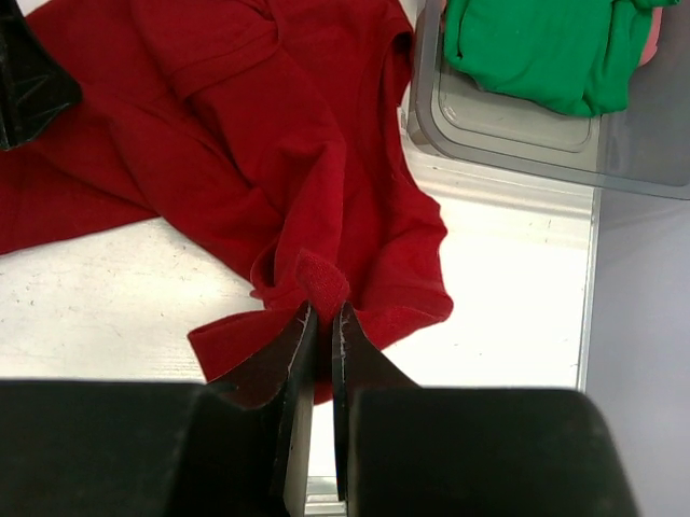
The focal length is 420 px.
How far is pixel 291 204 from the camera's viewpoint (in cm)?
33.9

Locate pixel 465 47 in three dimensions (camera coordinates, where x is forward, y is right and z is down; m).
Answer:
(0.374, 0.107, -0.194)

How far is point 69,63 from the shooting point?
1.084ft

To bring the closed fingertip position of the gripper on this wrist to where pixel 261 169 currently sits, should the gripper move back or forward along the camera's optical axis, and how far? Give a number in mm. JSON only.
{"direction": "forward", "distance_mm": 190}

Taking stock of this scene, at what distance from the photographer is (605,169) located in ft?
1.498

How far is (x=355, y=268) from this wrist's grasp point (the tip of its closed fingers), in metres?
0.218

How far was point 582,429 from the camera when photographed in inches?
1.29

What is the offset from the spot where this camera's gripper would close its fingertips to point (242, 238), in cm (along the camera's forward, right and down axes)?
(19.5, -7.8, -3.8)

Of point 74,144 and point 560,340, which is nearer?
point 74,144

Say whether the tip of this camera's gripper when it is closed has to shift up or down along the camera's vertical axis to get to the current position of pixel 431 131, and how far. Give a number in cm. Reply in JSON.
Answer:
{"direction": "up", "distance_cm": 11.9}

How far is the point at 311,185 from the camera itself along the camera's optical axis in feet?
1.004

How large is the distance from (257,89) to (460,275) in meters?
0.251

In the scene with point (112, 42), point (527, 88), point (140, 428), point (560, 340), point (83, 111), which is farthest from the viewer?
point (560, 340)

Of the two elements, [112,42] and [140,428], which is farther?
[112,42]

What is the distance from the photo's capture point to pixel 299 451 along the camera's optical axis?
0.101m

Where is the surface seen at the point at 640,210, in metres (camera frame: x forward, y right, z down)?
(0.453, 0.320, -0.059)

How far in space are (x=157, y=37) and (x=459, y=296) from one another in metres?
0.343

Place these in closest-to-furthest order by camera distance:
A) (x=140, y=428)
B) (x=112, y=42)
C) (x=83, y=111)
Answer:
(x=140, y=428), (x=83, y=111), (x=112, y=42)

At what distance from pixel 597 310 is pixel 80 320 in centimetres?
50.7

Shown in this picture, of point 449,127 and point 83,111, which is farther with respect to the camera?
point 449,127

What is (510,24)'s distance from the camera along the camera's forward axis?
1.234 feet

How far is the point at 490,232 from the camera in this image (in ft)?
1.396

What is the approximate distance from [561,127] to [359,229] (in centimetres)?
25.9

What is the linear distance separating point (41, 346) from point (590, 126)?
566 millimetres

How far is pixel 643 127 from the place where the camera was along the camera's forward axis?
441 mm

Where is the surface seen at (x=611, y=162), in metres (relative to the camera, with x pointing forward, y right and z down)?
(0.456, 0.291, -0.112)

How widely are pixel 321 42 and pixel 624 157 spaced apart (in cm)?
34.2
